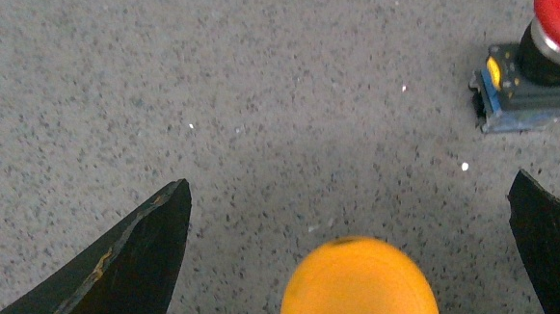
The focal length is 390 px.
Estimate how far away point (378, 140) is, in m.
0.189
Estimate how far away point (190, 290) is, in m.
0.158
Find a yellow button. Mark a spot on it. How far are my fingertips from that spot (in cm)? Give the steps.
Where the fingertips would meet: pixel (341, 188), depth ≈ 10.2 cm
Yellow button: pixel (357, 285), depth ≈ 8.7 cm
Ahead = object depth - fingertip depth = 8.7 - 10.2 = -1.5 cm
Right of the fingertips ≈ 0.2 cm
Down from the fingertips ≈ 1.9 cm
Straight-line distance = √(ahead² + right² + down²) = √((-1.5)² + 0.2² + 1.9²) = 2.4 cm
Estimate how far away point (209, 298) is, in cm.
15.6
